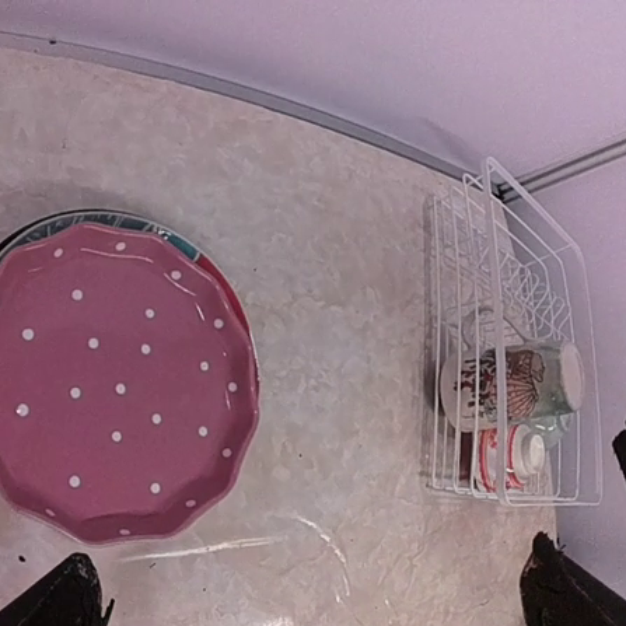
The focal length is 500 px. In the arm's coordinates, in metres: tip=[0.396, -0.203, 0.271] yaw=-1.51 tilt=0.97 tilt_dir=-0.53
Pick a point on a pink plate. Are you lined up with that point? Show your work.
Pink plate: at (108, 409)
Going straight down, the gripper lands at: (79, 515)
Error right in the picture ≈ 0.016 m
Error up in the picture ≈ 0.064 m
Picture right, in the arm's axes = (cos(yaw), sin(yaw)) = (cos(-1.51), sin(-1.51)) = (0.061, -0.998)
Picture up, in the arm's axes = (-sin(yaw), cos(yaw)) = (0.998, 0.061)
Move = error right × picture right + error up × picture up = 0.016 × (0.061, -0.998) + 0.064 × (0.998, 0.061) = (0.065, -0.012) m
New position = tip + move = (0.396, -0.203) + (0.065, -0.012) = (0.461, -0.215) m
Distance to move = √(0.065² + (-0.012)²) = 0.066 m
Lined up (within 0.02 m)? 0.066 ≥ 0.02, so no
